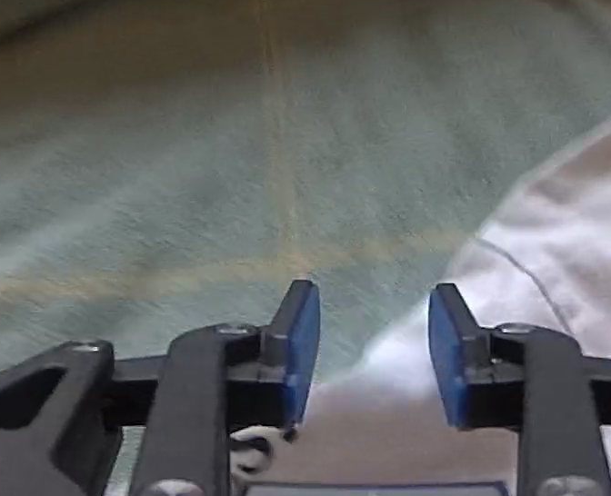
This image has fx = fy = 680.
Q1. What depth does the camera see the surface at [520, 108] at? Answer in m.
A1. 0.230 m.

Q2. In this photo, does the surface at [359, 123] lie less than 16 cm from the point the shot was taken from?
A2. No.

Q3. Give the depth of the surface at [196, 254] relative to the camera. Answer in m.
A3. 0.216 m.

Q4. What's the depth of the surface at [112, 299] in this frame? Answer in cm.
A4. 21.0 cm.

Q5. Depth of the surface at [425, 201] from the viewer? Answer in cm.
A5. 21.4 cm.

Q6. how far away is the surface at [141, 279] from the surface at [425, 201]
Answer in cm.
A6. 9.4 cm.

